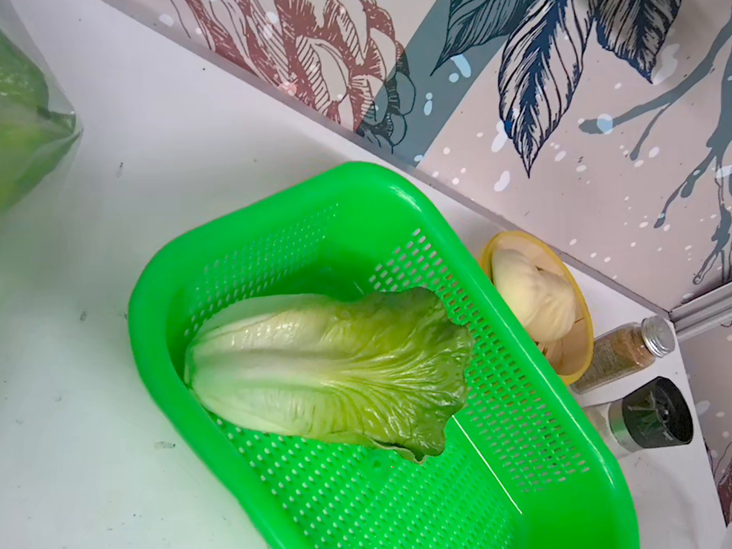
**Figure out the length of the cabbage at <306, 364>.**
approx. 17.3 cm

